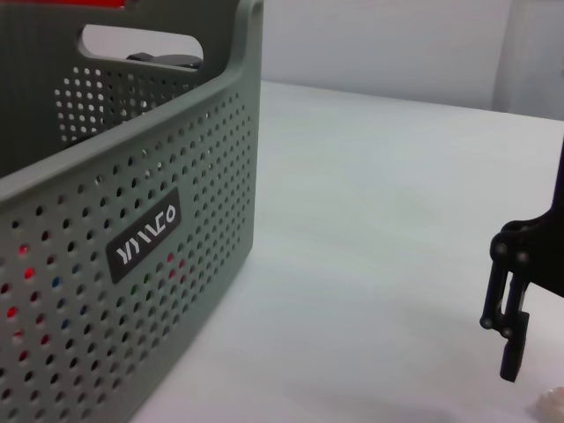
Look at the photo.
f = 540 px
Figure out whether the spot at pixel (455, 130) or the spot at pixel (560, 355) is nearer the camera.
the spot at pixel (560, 355)
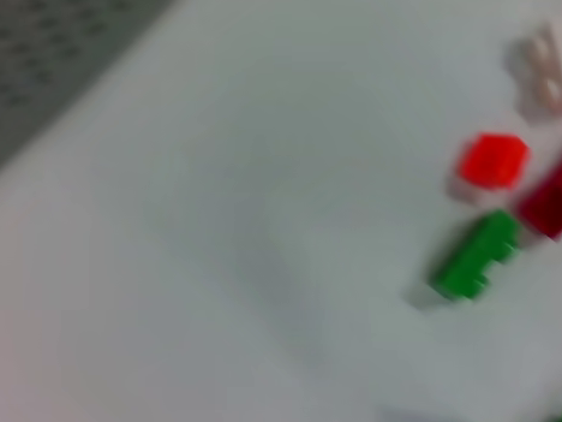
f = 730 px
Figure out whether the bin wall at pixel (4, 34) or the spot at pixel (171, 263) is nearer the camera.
the bin wall at pixel (4, 34)
